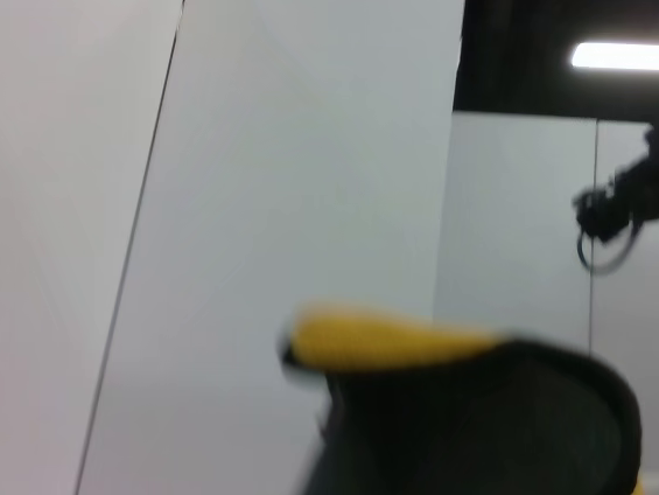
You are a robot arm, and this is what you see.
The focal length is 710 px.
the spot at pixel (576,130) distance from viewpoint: 156.1 centimetres
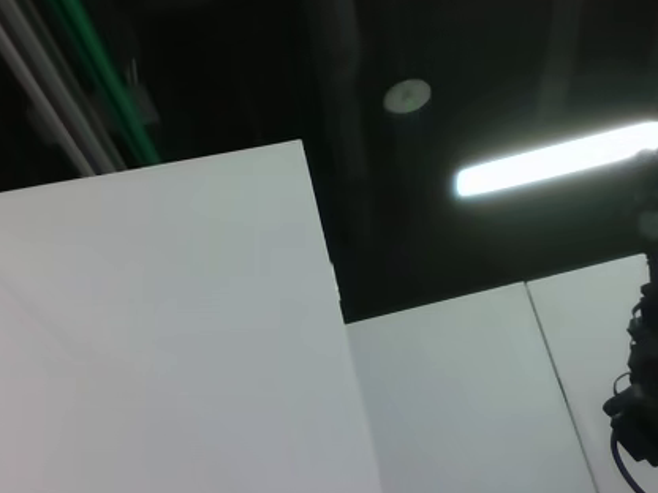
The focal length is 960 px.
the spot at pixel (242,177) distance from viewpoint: 104.5 centimetres
